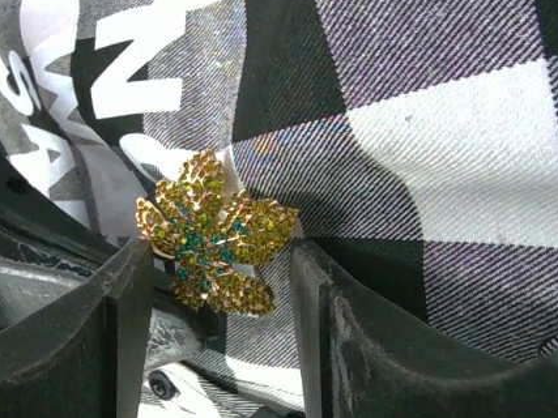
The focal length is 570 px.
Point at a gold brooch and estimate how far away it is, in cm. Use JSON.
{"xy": [211, 233], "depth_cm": 14.5}
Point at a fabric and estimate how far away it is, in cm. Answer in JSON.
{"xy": [454, 45], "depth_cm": 10.8}
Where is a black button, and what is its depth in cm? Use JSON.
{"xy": [161, 384], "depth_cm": 21.7}
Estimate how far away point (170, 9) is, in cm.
16.4
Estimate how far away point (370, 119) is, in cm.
12.5
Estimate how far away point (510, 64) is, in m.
0.101
